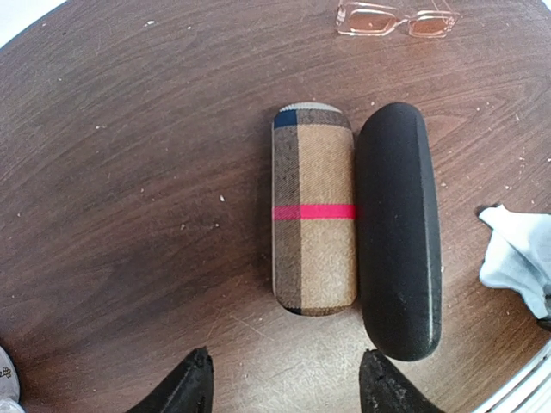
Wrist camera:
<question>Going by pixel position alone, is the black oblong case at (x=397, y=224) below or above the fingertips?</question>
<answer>Above.</answer>
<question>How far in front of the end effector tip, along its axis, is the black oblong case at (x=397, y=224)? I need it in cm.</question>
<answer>7.2 centimetres.</answer>
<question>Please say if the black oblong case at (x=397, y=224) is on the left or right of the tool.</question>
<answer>Right.</answer>
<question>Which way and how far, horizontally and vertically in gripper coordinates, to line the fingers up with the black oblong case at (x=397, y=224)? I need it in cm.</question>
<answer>6.0 centimetres right, 2.1 centimetres up.</answer>
